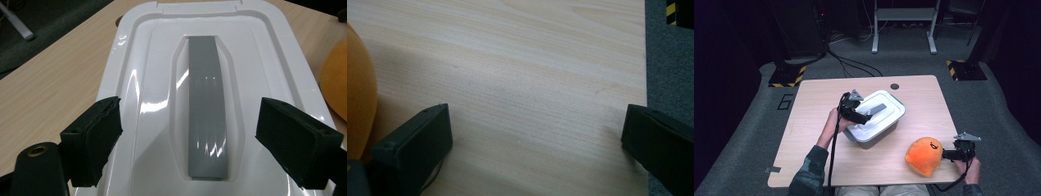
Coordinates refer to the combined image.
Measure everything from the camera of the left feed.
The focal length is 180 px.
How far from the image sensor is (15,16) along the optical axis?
1.423m

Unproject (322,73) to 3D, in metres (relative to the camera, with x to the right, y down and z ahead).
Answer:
(0.210, -0.034, 0.249)

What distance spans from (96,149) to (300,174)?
81 mm

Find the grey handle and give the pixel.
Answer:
(204, 101)

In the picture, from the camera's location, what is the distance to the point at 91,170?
6.7cm

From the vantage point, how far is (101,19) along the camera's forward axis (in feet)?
1.319

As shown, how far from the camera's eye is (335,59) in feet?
0.756

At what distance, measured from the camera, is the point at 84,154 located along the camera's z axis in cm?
6.4

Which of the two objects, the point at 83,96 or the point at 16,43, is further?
the point at 16,43

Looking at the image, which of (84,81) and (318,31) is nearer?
(84,81)

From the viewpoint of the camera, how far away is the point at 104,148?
77 millimetres

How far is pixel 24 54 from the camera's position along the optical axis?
1.266 meters

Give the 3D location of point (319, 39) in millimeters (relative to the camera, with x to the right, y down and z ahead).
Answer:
(276, -111, 333)

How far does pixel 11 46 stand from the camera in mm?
1306

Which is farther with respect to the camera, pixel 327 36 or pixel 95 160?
pixel 327 36

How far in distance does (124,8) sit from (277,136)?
438 mm

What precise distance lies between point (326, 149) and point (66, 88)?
0.353 meters

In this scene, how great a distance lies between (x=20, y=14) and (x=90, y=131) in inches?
80.82
